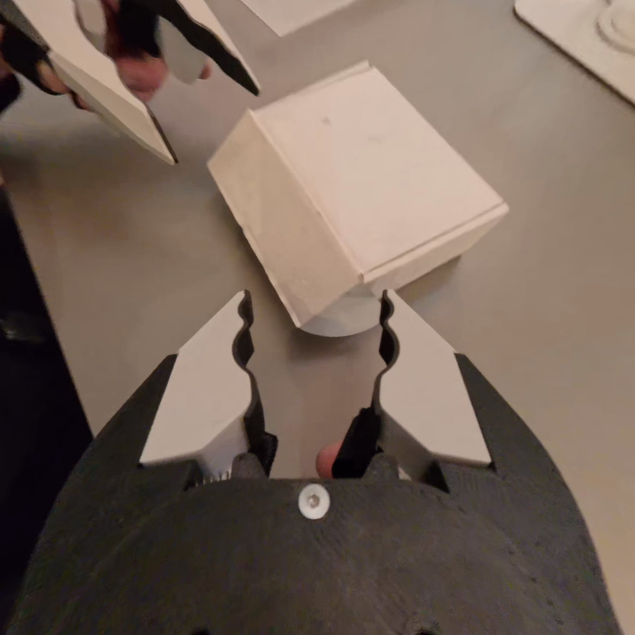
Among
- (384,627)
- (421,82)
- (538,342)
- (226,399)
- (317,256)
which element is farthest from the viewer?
(421,82)

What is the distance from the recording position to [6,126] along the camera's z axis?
26.4cm

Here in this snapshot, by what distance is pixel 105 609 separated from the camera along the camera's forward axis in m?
0.04

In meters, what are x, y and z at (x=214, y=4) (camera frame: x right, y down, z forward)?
(-0.123, -0.374, 0.319)

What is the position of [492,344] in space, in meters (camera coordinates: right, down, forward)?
(0.125, 0.020, 0.191)

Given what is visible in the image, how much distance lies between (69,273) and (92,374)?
0.09 metres

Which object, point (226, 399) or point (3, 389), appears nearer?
point (226, 399)

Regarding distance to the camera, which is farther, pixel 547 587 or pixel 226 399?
pixel 226 399

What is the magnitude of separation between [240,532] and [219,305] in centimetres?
17.6

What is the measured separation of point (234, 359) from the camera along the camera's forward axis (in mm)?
86

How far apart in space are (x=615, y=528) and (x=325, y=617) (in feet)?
0.74

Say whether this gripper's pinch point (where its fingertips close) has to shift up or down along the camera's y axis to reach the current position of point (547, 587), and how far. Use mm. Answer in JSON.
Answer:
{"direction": "down", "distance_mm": 56}

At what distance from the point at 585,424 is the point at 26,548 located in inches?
14.82

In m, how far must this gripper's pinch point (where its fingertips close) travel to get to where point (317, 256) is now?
0.02

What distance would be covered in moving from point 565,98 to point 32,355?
512 mm

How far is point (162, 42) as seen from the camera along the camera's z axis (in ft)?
0.62

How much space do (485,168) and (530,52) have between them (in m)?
0.17

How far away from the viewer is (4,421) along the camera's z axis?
0.16 meters

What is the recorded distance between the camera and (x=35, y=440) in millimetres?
178

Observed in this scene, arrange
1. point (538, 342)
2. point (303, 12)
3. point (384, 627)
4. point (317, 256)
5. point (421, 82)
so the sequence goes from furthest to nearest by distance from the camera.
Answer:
point (303, 12) → point (421, 82) → point (538, 342) → point (317, 256) → point (384, 627)

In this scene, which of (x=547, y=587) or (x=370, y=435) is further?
(x=370, y=435)

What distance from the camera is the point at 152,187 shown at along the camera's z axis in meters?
0.24

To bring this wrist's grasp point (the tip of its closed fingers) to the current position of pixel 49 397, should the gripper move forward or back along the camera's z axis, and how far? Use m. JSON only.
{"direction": "forward", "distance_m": 0.036}

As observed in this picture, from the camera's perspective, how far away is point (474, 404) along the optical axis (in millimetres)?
73

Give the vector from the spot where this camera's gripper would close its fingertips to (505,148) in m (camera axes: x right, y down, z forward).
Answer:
(0.172, -0.140, 0.092)

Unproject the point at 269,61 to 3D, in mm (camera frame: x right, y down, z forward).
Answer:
(-51, -275, 287)

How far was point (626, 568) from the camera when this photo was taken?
15.1cm
